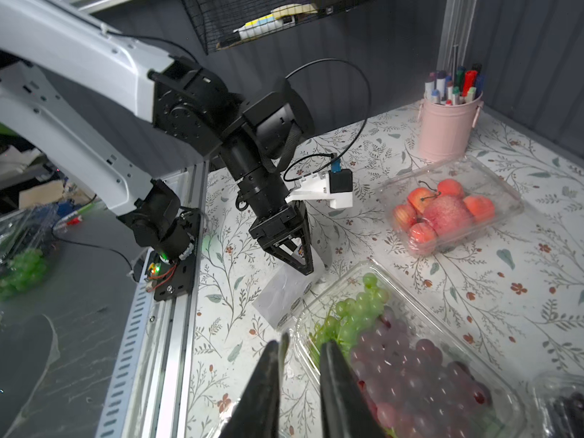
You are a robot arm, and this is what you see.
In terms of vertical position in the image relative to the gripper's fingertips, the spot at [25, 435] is further down.
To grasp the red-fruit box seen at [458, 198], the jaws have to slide right.
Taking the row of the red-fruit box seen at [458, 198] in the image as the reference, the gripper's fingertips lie below it.
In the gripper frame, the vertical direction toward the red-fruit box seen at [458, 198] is down.
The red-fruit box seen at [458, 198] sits 40 cm from the camera.
